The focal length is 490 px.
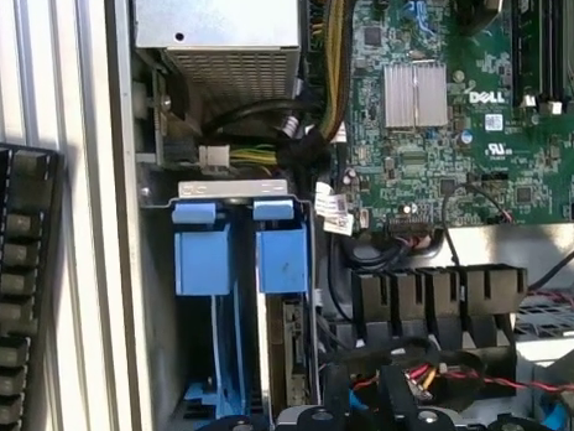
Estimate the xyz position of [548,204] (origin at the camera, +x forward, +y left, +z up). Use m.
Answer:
(0.347, -0.195, 0.008)

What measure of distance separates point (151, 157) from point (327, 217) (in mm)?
110

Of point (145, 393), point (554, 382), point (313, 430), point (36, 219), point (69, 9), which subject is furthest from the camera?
point (69, 9)

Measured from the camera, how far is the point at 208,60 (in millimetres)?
209

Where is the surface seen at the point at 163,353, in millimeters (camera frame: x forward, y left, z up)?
(233, 58, -65)

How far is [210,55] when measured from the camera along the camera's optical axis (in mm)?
202

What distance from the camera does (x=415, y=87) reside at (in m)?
0.332

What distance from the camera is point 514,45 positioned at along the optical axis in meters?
0.340

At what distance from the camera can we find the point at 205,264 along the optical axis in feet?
0.674

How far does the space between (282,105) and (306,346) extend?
12.4cm

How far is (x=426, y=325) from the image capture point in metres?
0.271

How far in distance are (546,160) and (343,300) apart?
0.598 feet

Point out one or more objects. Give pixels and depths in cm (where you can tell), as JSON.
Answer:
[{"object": "blue drive cage", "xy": [208, 302]}, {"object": "disk", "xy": [290, 344], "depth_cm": 21.3}]

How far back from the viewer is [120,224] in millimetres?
192

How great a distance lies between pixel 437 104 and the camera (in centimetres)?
33.1

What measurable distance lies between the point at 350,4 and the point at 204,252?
15.4 cm

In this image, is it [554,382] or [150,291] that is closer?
[150,291]

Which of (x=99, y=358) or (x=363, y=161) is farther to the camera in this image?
(x=99, y=358)
